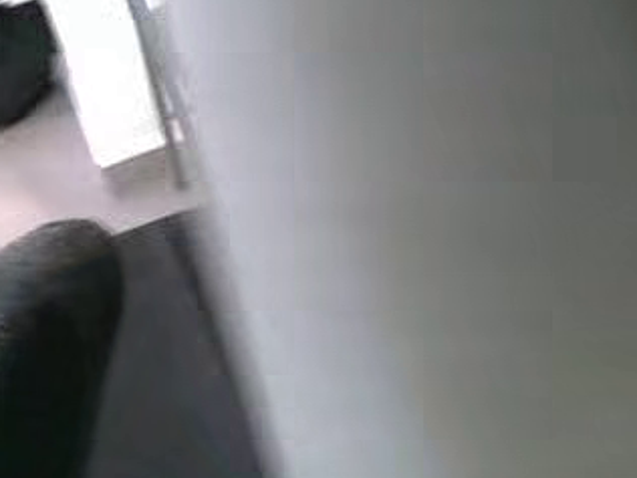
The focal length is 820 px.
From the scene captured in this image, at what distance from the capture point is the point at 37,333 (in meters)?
0.08

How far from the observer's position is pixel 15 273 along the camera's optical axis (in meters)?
0.08

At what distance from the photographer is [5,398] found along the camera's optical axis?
0.07m

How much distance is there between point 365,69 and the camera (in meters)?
0.06

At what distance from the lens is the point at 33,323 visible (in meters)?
0.08

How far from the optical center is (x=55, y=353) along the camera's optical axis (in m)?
0.08

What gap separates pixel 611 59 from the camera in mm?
55

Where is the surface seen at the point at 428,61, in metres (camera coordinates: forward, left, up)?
(0.056, -0.008, 0.012)

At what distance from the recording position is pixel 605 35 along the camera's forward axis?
0.06 metres

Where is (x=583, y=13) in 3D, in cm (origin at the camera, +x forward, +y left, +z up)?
(5.4, -1.8, 1.5)

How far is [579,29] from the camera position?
2.16 inches
